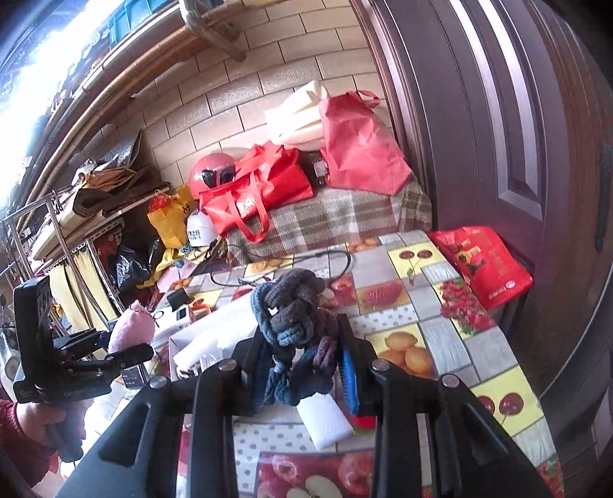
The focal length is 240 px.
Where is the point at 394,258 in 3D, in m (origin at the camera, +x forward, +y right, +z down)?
(0.560, 0.225, -0.003)

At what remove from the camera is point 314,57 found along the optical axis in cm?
77.1

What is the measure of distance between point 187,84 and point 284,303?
4.289 feet

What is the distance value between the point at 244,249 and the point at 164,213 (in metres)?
0.417

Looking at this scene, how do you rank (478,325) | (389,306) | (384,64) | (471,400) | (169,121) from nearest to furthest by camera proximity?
1. (471,400)
2. (478,325)
3. (389,306)
4. (384,64)
5. (169,121)

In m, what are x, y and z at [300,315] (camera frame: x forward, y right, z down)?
(0.103, -0.002, 0.024)

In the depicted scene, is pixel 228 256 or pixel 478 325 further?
pixel 228 256

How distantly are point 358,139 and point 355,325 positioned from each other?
0.548 meters

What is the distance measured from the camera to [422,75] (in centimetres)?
48.5

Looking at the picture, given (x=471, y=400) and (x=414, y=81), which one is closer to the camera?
(x=471, y=400)

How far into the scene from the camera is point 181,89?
85.6 centimetres

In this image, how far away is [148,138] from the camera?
978 millimetres

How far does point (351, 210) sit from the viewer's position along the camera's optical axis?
0.739 m

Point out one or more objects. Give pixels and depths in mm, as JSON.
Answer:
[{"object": "fruit-print tablecloth", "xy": [402, 314], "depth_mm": 402}]

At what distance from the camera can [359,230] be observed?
2.490 ft

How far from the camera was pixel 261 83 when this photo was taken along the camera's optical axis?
849 mm

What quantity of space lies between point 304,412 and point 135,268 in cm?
108.6

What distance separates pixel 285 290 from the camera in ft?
0.357
